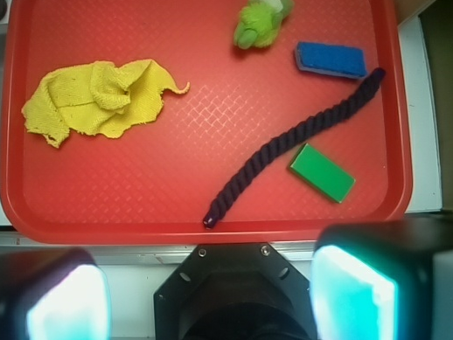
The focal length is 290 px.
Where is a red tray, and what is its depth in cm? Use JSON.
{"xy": [148, 183], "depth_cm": 28.6}
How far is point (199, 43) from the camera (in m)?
0.296
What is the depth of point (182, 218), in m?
0.285
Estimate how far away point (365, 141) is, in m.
0.296
